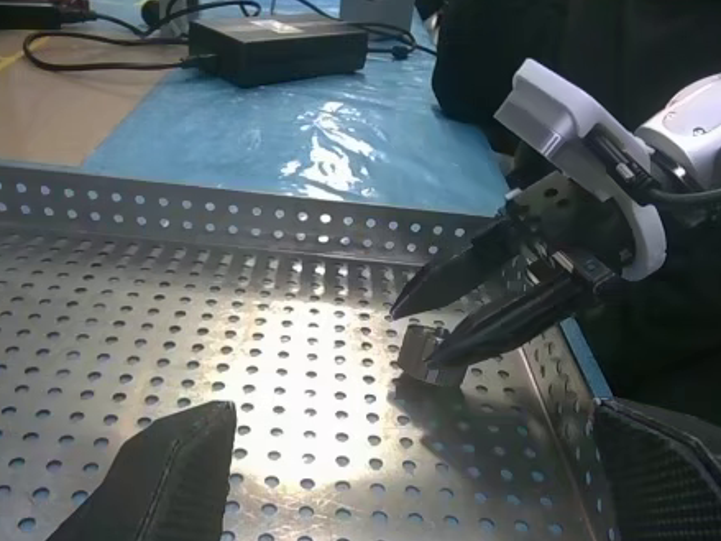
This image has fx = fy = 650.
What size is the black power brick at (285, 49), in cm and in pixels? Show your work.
Physical size ≈ 22.5 cm
Edge pixels: (191, 54), (367, 46)
Apparent size = sqrt((367 - 191)^2 + (54 - 46)^2) = 176 px
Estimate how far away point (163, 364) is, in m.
0.317
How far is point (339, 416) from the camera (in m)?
0.301
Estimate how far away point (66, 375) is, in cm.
30.2
